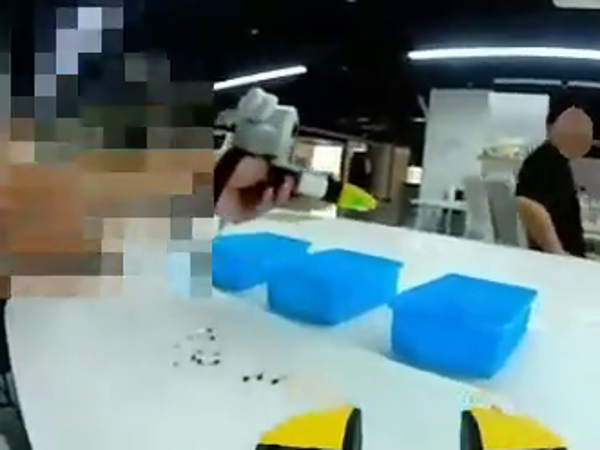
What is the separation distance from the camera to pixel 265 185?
44.1 cm

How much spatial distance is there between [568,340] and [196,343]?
41.9 centimetres

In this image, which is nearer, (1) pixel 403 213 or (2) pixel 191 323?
(2) pixel 191 323

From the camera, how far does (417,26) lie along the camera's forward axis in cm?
334.7

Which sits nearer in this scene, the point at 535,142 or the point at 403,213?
the point at 535,142

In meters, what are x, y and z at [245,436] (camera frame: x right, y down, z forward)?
(-0.045, 0.138, 0.227)

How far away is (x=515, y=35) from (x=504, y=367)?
12.295 feet

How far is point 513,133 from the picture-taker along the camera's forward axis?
361.4 cm

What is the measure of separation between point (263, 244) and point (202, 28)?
4205 millimetres

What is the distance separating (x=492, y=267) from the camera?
2.450ft

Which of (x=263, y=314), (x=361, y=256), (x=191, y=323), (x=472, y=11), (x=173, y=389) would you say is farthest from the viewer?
(x=472, y=11)

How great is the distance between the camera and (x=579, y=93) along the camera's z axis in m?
3.894

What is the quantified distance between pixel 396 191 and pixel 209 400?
4.570 meters

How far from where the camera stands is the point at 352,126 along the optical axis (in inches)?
184.09

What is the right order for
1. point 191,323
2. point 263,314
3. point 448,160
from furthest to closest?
point 448,160 > point 263,314 > point 191,323

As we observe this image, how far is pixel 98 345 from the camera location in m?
0.331

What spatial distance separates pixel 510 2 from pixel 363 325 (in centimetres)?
320.2

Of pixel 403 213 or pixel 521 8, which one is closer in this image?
pixel 521 8

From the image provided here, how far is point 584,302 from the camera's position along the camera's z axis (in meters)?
0.493

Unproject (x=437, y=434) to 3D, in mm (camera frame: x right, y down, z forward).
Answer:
(86, 146, 223)

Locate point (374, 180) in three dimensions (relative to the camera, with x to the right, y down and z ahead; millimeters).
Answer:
(914, -554, 4663)

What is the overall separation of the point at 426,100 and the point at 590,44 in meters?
2.228

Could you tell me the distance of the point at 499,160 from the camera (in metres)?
3.702
